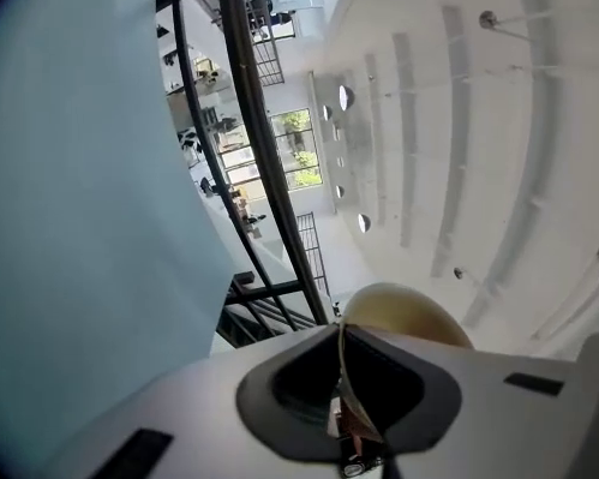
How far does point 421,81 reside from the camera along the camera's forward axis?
2366 millimetres

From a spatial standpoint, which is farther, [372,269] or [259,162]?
[372,269]

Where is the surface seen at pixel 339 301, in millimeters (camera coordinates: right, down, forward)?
(1128, 1859, 5093)

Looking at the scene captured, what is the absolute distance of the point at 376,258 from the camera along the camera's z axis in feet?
16.91

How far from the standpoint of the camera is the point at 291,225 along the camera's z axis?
757mm

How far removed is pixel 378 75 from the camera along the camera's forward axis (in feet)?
11.44

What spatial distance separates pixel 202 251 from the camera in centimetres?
54.9

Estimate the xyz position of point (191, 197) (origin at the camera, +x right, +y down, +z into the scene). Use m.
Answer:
(-0.341, -0.128, 0.538)

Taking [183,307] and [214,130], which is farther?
[214,130]

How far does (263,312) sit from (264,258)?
1063 millimetres

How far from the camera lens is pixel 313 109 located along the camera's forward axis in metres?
6.12

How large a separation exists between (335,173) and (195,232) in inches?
280.28

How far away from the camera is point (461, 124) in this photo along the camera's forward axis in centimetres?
196.4

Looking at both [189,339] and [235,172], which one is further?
[235,172]

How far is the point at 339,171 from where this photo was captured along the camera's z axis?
6.80 metres

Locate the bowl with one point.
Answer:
[407, 313]

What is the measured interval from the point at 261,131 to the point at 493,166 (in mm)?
3183

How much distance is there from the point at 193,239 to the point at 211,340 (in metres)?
0.29
